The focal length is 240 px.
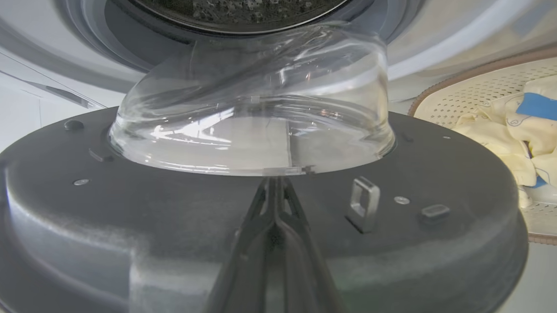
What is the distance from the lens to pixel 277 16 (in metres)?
0.361

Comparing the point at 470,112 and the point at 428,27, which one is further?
the point at 470,112

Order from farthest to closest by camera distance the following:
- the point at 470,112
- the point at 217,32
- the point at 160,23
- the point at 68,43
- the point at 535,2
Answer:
1. the point at 470,112
2. the point at 217,32
3. the point at 160,23
4. the point at 68,43
5. the point at 535,2

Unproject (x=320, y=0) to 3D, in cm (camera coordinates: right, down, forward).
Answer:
(6.0, -22.7, 34.6)

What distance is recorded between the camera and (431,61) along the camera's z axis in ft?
1.016

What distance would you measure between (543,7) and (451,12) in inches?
2.41

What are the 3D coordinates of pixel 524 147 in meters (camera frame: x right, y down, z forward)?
(0.364, -0.013, 0.348)

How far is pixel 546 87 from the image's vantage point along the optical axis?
293 millimetres

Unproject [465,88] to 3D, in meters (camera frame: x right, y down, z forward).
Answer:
(0.288, -0.105, 0.367)

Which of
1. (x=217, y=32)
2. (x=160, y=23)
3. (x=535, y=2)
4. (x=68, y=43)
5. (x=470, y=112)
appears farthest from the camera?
(x=470, y=112)

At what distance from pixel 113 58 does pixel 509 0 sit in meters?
0.357

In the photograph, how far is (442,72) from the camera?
0.338 m

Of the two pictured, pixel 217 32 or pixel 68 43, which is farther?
pixel 217 32

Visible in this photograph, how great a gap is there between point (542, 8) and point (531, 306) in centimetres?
46.8

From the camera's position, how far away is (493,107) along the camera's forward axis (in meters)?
0.390

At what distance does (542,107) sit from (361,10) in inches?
11.09

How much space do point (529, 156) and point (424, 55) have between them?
0.749 feet

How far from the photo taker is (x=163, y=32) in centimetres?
29.5

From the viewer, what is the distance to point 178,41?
312 mm

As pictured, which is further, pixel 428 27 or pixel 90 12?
pixel 428 27

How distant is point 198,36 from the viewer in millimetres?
328

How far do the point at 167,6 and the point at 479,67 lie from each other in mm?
410

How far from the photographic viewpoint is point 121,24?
0.768 feet
